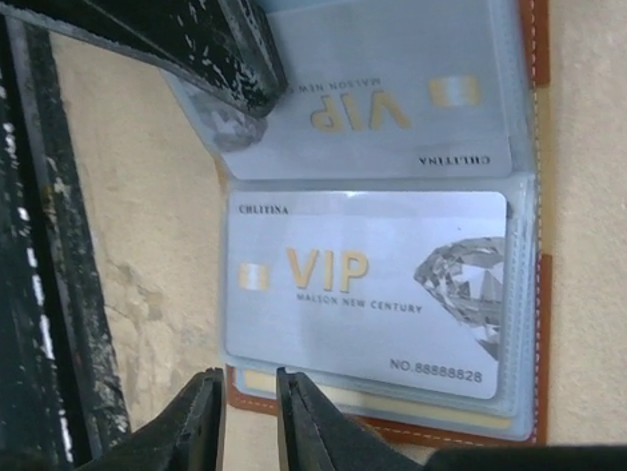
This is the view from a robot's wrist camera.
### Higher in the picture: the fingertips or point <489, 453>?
the fingertips

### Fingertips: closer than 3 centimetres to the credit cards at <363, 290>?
no

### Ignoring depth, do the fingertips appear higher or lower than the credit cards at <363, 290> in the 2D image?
lower

